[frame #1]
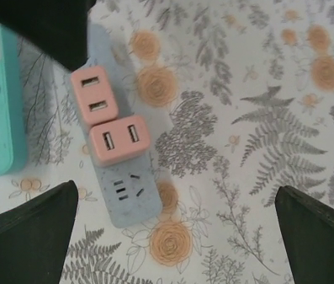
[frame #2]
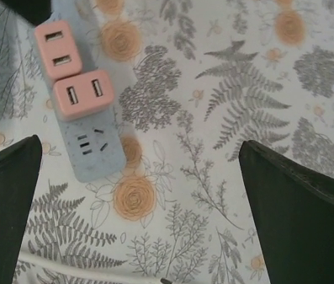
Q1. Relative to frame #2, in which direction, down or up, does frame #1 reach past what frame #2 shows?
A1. up

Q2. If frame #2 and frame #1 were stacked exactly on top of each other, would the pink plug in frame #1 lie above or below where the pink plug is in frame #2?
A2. below

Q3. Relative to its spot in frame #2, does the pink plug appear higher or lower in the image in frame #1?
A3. lower

